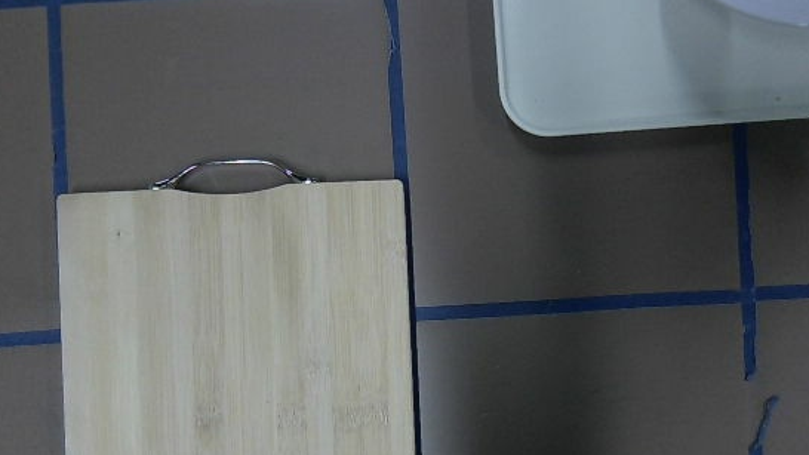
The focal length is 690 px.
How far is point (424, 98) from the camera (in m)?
0.48
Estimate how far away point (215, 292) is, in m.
0.47
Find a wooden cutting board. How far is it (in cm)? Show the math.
Location: (237, 325)
Opposite edges: (66, 418), (411, 404)
Apparent span = √((411 − 66)² + (418 − 404)²) = 345 px
Actual span ≈ 23.9 cm
Depth = focal length × actual span / apparent span = 690 × 23.9 / 345 = 47.8 cm
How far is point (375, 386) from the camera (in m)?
0.47
